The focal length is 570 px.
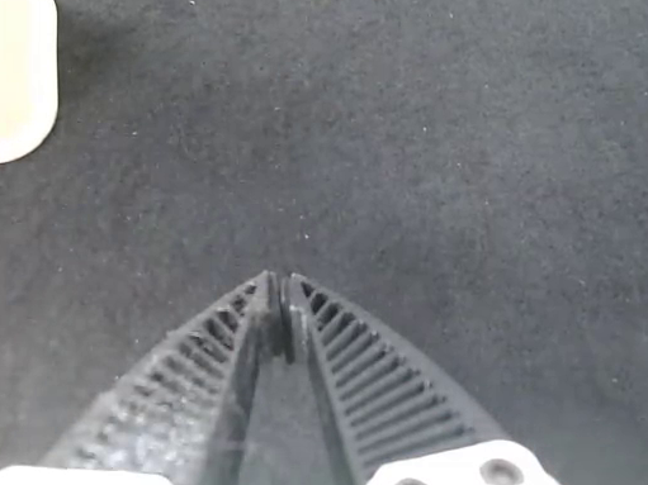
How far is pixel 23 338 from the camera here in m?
0.17

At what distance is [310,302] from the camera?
0.411ft

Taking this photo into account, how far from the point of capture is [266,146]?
18.3cm

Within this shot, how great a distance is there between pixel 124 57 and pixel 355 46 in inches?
3.09

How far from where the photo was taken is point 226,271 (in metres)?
0.17

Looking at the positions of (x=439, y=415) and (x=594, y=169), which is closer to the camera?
(x=439, y=415)

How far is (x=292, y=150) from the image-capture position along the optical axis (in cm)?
18.2

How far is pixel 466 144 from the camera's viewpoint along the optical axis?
0.18 metres

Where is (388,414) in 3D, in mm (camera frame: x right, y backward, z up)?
(10, -94, -28)

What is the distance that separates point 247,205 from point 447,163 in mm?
63

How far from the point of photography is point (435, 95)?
18.3 cm

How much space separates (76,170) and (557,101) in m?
0.15

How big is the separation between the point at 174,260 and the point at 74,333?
0.04m

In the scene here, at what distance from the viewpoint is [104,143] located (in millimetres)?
186

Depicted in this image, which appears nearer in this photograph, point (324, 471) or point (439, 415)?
point (439, 415)

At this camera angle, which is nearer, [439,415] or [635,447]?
[439,415]

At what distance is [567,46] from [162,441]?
0.17m

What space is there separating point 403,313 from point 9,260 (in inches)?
4.79

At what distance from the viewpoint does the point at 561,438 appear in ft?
0.52

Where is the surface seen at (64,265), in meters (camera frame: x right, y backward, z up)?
(-0.079, -0.177, -0.007)

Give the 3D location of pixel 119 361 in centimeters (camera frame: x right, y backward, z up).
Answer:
(-5.9, -16.9, -3.4)
